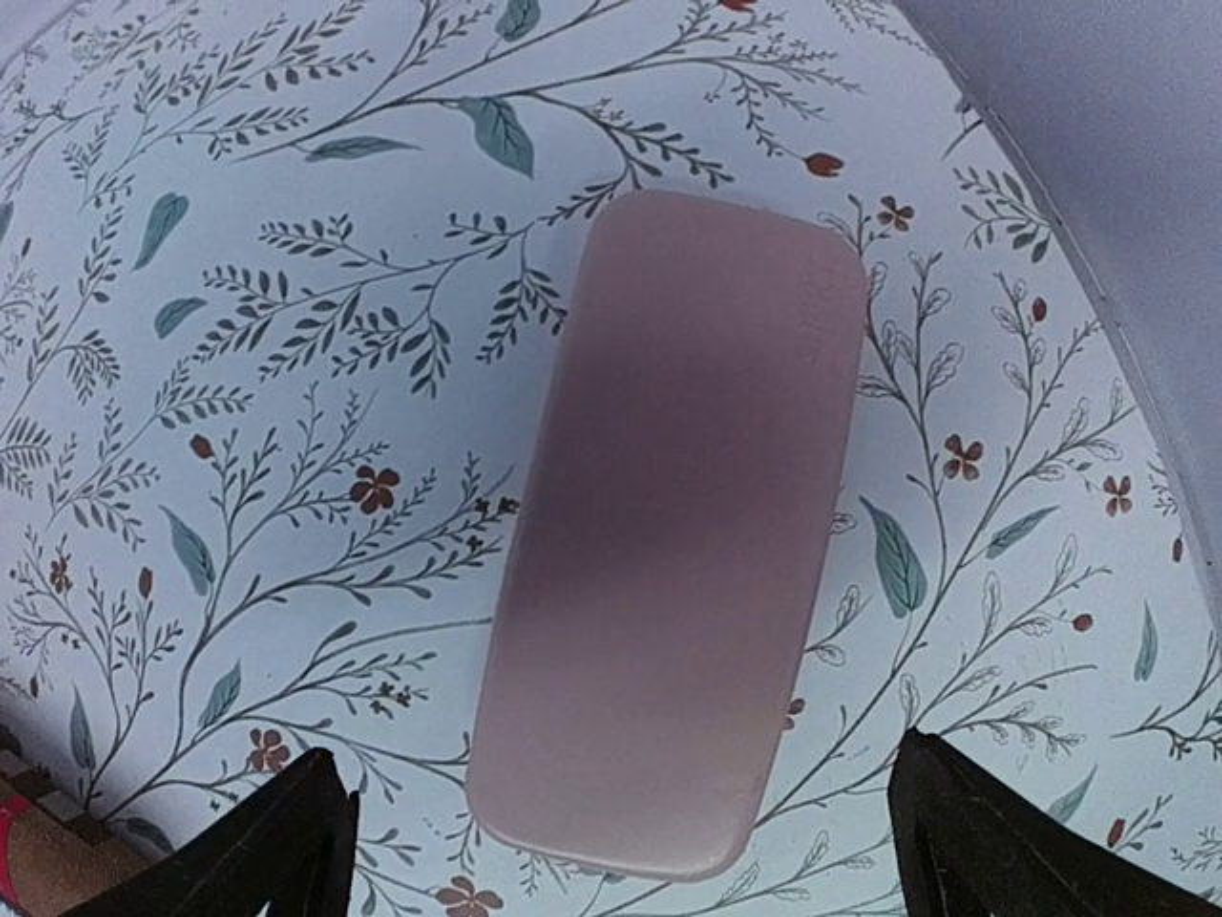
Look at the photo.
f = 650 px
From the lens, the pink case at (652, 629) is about 138 mm away.
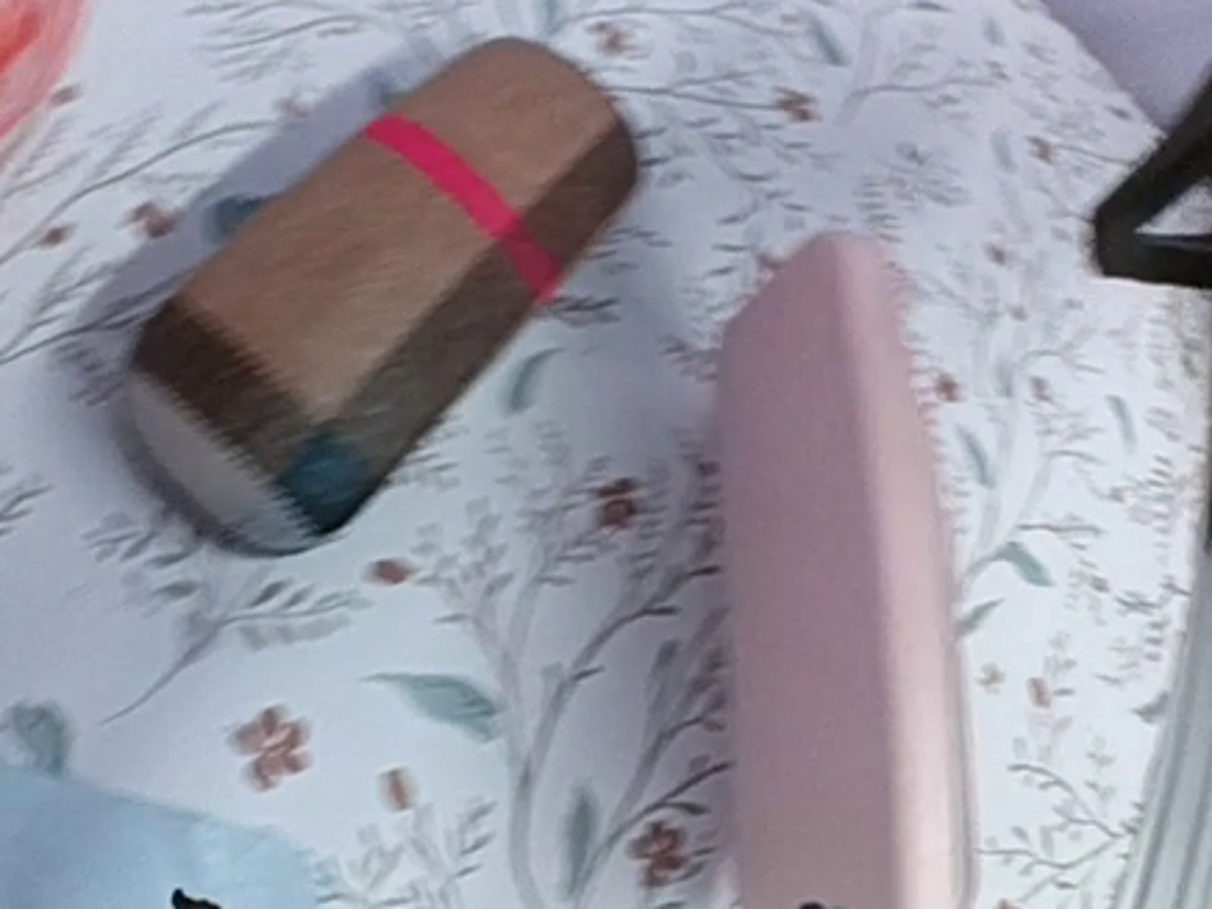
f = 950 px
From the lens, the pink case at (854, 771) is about 164 mm away.
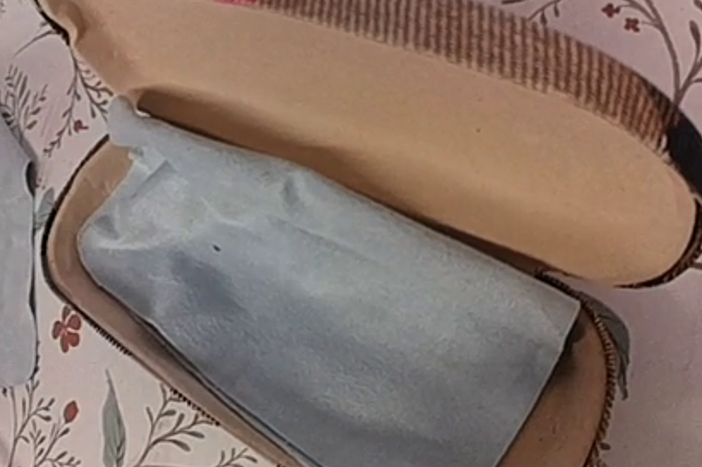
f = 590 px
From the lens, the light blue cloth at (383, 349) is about 124 mm away.
